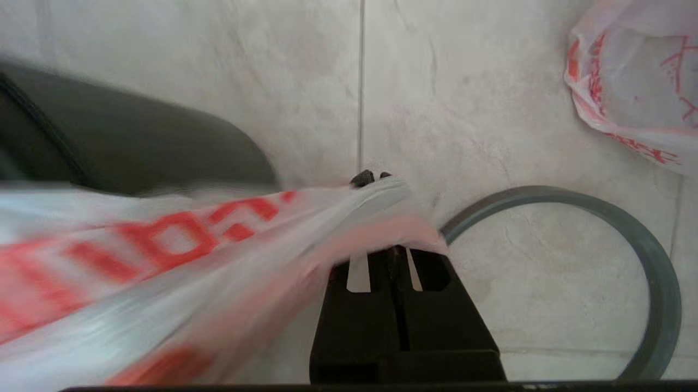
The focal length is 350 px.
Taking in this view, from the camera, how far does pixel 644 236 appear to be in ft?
1.107

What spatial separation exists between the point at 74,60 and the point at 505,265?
1.513 ft

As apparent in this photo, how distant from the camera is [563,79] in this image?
1.042ft

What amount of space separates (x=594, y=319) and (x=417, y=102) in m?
0.281

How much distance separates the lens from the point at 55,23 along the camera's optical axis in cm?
32.7

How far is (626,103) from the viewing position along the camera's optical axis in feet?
0.973

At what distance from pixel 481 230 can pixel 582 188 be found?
0.102 m

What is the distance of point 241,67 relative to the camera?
32.9 cm

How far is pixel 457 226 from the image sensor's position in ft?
1.128

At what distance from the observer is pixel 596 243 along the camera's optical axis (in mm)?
340

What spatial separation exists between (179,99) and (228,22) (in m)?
0.087

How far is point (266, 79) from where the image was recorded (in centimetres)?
33.0

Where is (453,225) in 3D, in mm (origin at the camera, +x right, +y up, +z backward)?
(100, -28, -344)

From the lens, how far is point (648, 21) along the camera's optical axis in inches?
10.27

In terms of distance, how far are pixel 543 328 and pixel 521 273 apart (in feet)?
0.212

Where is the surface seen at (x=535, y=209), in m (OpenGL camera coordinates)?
(0.178, -0.013, -0.338)

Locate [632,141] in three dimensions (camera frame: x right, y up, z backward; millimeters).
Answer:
(229, 45, -284)

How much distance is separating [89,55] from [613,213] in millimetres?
523
